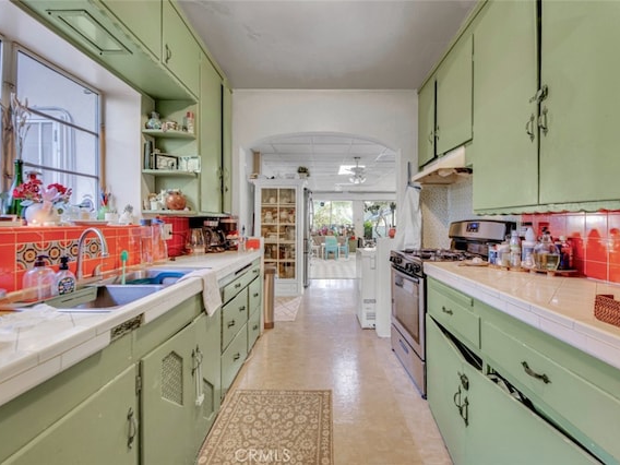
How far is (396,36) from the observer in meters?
2.36

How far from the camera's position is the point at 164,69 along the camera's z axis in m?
1.91

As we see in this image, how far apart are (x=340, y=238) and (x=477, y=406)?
10.5m

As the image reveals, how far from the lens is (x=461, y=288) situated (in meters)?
1.51

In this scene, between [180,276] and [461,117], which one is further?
[461,117]

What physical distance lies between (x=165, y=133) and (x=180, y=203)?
0.53 m

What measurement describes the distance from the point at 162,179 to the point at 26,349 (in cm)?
204

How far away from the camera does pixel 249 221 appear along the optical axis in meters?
5.22

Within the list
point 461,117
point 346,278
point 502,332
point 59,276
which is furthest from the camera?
point 346,278

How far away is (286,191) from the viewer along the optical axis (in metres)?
5.52

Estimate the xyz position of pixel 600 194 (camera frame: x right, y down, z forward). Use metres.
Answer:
(0.99, -0.13, 1.03)

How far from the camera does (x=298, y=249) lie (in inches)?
216

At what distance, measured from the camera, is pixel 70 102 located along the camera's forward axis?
194cm

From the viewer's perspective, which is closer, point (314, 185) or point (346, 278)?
point (346, 278)

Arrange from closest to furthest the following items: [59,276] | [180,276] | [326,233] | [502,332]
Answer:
1. [502,332]
2. [59,276]
3. [180,276]
4. [326,233]

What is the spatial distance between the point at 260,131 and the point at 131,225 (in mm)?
1782

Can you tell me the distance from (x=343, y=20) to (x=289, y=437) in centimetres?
273

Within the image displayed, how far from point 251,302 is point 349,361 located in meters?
1.02

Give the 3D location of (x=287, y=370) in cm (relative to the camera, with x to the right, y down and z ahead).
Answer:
(-18, 115, 257)

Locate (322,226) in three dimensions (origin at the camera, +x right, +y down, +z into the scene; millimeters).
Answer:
(524, -245, 12491)

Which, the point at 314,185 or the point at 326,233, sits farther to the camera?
the point at 326,233

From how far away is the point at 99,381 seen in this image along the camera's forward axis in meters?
0.89

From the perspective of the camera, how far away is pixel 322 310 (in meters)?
4.37
